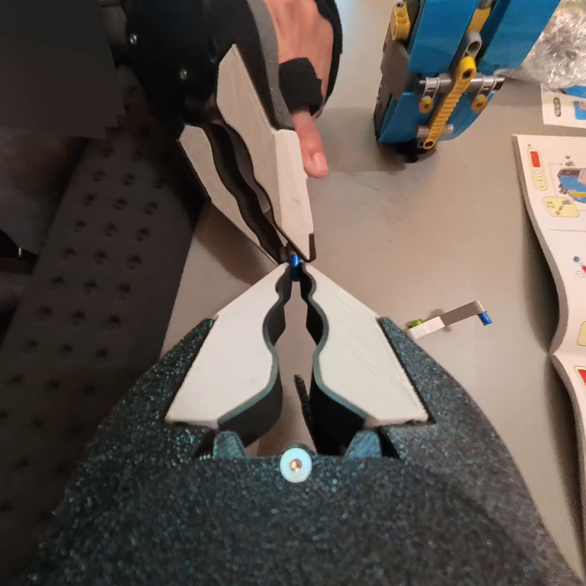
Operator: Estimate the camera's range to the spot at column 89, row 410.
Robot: The spot at column 89, row 410 sits about 16.2 cm away.
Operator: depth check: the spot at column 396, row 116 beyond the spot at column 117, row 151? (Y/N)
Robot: N
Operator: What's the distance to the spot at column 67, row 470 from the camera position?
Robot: It's about 15.4 cm away.
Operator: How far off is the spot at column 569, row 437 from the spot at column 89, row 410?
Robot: Close to 29.2 cm.
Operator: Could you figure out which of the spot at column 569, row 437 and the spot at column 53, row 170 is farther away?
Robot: The spot at column 53, row 170 is more distant.
